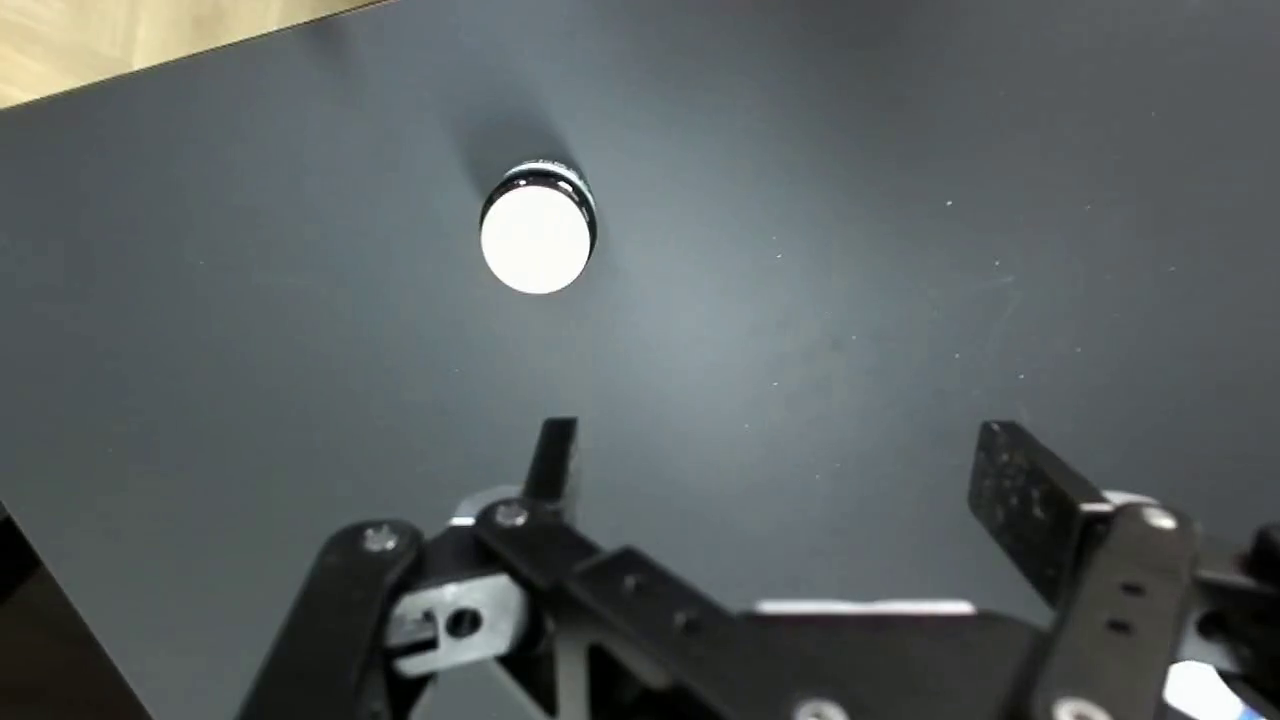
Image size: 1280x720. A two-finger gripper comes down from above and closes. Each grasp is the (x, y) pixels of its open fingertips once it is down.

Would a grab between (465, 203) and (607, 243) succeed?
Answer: Yes

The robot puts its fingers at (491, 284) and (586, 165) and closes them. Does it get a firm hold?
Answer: Yes

